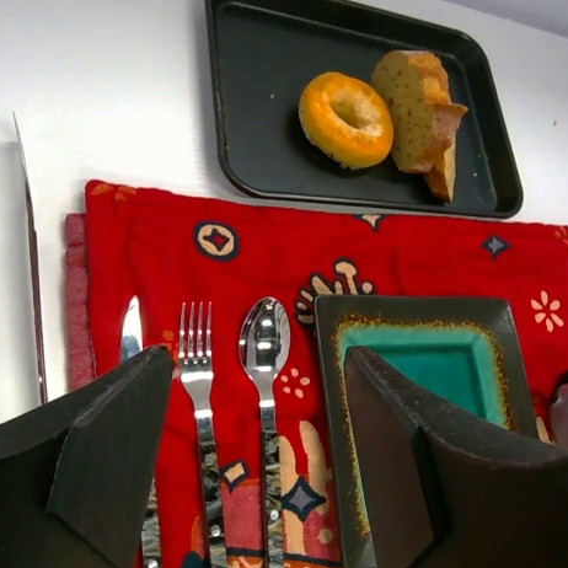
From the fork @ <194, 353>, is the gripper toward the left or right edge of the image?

right

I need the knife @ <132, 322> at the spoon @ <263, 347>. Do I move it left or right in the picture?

right

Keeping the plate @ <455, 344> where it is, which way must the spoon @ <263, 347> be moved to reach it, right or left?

right

